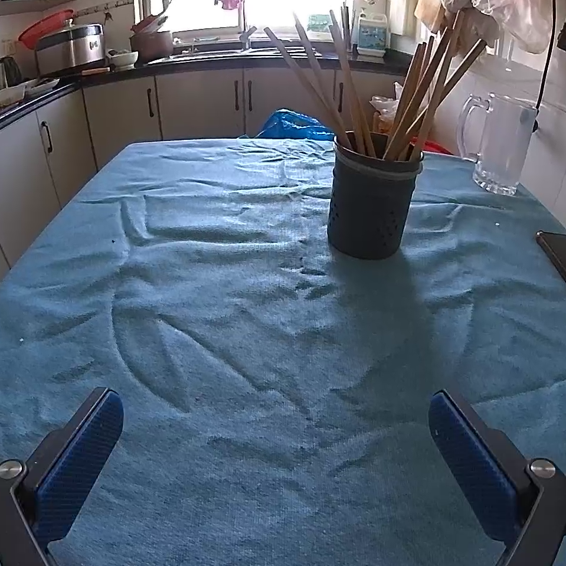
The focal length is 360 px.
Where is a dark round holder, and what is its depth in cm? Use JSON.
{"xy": [369, 202], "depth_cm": 29.8}
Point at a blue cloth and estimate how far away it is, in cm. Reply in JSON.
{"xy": [274, 500], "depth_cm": 17.0}
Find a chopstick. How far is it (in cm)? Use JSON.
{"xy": [363, 138], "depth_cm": 32.3}
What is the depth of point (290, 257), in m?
0.33
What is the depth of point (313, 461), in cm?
18.9
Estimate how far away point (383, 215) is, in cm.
30.5
